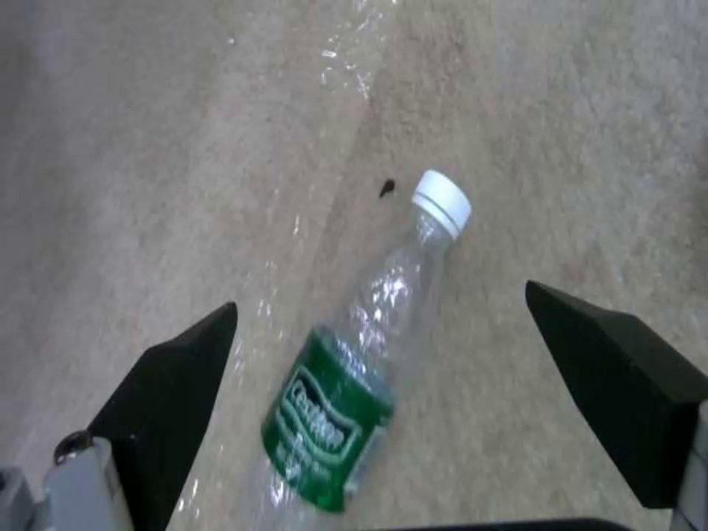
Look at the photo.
the point at (649, 160) depth: 20.6 centimeters
the point at (165, 217) depth: 27.1 centimeters
the point at (228, 247) z-depth: 25.8 centimeters
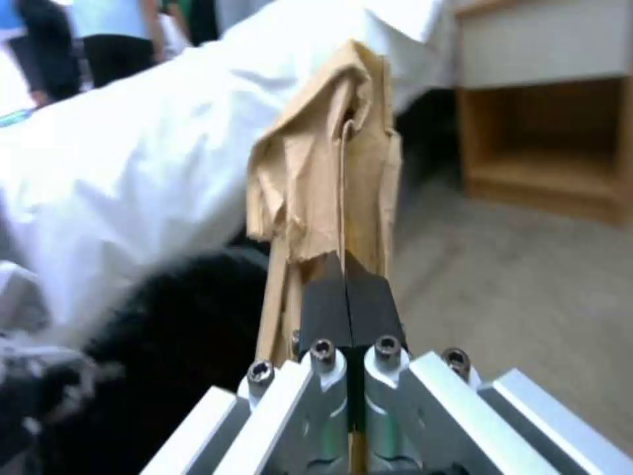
the point at (82, 179) depth: 48.9 centimeters
the point at (517, 117) depth: 109.5 centimeters
the point at (413, 192) z-depth: 117.7 centimeters
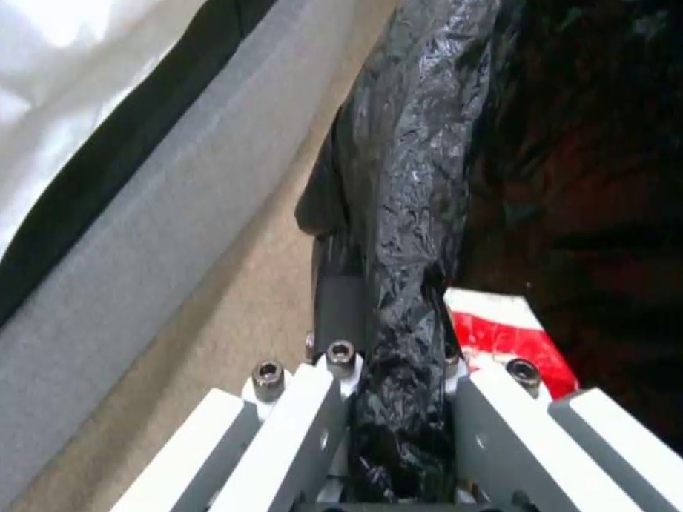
the point at (118, 327) depth: 40.7 centimeters
the point at (86, 257) depth: 32.9 centimeters
the point at (65, 372) z-depth: 36.6 centimeters
